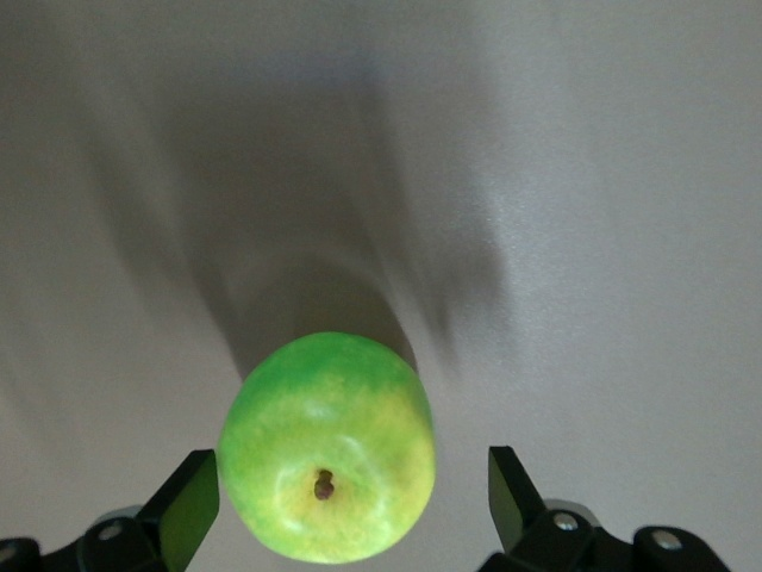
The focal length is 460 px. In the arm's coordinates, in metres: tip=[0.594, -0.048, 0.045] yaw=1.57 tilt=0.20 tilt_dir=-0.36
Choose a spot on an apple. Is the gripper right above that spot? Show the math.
Apple: pixel (326, 465)
Going straight down, the gripper lands at: (353, 455)
Gap right in the picture ~ -0.006 m
Gap up in the picture ~ 0.012 m, ignoring height (the point only appears below the landing spot because of the viewpoint)
Picture right, in the arm's axes = (cos(yaw), sin(yaw)) = (cos(1.57), sin(1.57)) = (0.001, 1.000)
Picture up, in the arm's axes = (-sin(yaw), cos(yaw)) = (-1.000, 0.001)
Move = gap right * picture right + gap up * picture up = -0.006 * (0.001, 1.000) + 0.012 * (-1.000, 0.001) = (-0.012, -0.006) m
New position = tip + move = (0.594, -0.048) + (-0.012, -0.006) = (0.582, -0.054) m
Length of the move = sqrt((-0.012)**2 + (-0.006)**2) = 0.013 m
Lined up (within 0.02 m)? 0.013 < 0.02, so yes
